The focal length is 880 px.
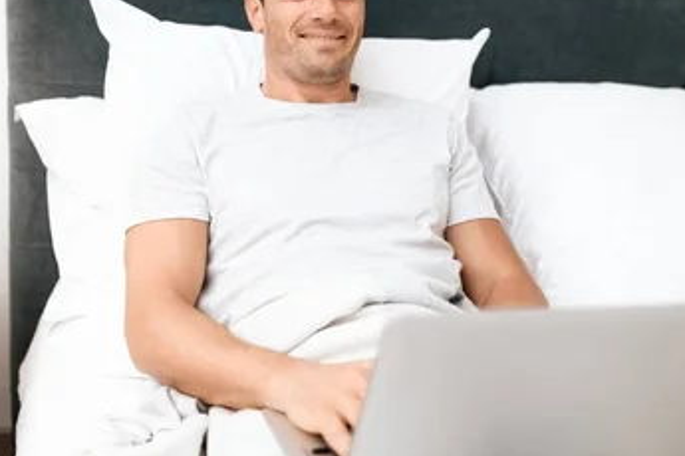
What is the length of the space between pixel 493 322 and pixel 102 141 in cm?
90

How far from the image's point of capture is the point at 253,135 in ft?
4.17

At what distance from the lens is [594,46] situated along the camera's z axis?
176 centimetres

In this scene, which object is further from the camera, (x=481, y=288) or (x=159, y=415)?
(x=481, y=288)

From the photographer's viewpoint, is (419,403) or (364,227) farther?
(364,227)

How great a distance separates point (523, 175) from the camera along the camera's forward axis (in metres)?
1.51

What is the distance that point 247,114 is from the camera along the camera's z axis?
130cm

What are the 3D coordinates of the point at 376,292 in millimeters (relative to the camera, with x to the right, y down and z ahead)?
(40, 79, 1100)

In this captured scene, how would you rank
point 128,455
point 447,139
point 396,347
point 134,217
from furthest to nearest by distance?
point 447,139 → point 134,217 → point 128,455 → point 396,347

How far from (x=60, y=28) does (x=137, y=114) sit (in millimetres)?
234

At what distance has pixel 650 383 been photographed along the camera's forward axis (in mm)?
765

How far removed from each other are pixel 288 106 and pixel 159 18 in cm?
34

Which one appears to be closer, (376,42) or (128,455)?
(128,455)

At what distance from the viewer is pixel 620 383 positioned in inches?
29.6

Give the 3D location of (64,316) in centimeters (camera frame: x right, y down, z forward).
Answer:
(-40, 13, 126)

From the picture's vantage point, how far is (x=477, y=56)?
5.47ft

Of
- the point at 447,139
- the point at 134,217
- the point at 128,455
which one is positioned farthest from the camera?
the point at 447,139

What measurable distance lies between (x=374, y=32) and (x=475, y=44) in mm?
180

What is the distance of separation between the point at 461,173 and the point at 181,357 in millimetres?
572

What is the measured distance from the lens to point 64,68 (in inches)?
57.3

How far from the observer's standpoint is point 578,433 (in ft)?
2.56

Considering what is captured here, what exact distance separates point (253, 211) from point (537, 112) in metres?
0.62

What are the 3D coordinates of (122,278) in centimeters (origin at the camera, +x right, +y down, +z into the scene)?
(-32, 7, 127)
